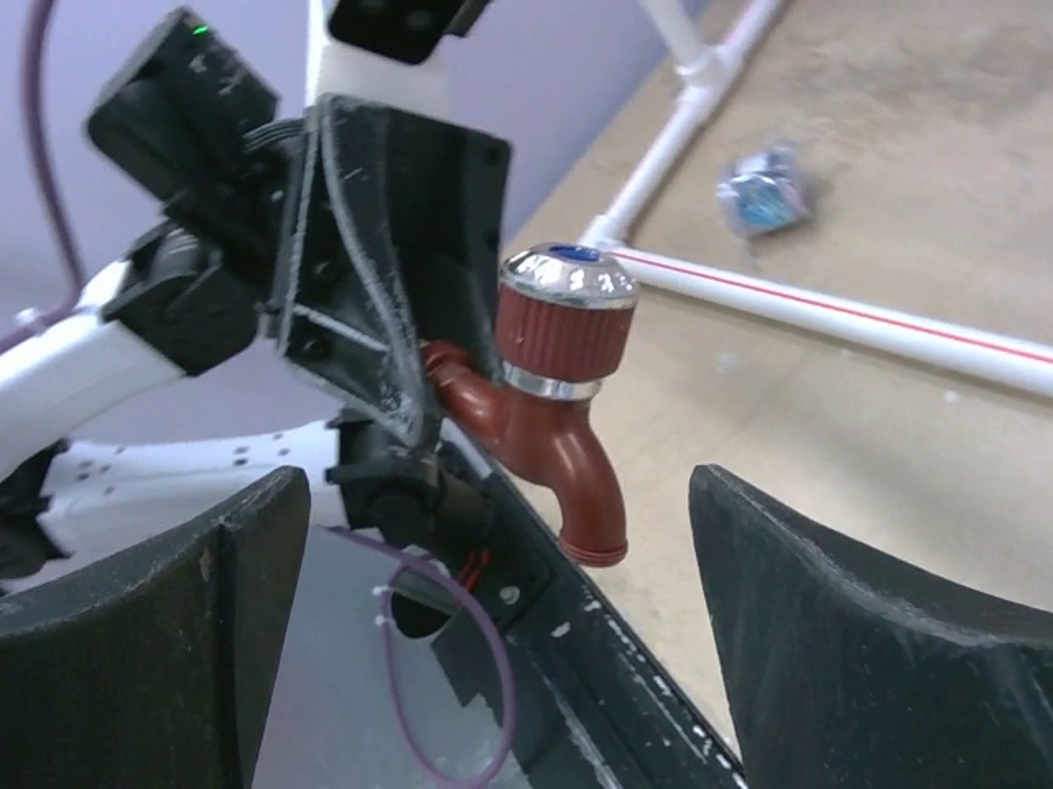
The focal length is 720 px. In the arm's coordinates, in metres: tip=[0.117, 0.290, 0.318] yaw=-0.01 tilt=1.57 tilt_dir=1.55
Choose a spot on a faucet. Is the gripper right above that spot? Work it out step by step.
Faucet: pixel (556, 424)
Spot straight below the gripper: (920, 751)
Error right in the image ~ -0.010 m
Error up in the image ~ 0.042 m
Image right, in the arm's axes = (cos(yaw), sin(yaw)) = (cos(-0.01), sin(-0.01)) = (1.000, -0.010)
Image up, in the arm's axes = (-sin(yaw), cos(yaw)) = (0.010, 1.000)
Move = error right * image right + error up * image up = -0.010 * (1.000, -0.010) + 0.042 * (0.010, 1.000) = (-0.010, 0.042) m
Target = tip + move = (0.117, 0.290) + (-0.010, 0.042) = (0.107, 0.332) m
Distance to move = sqrt((-0.010)**2 + 0.042**2) = 0.043 m
Lined up (within 0.02 m)? 0.043 >= 0.02, so no
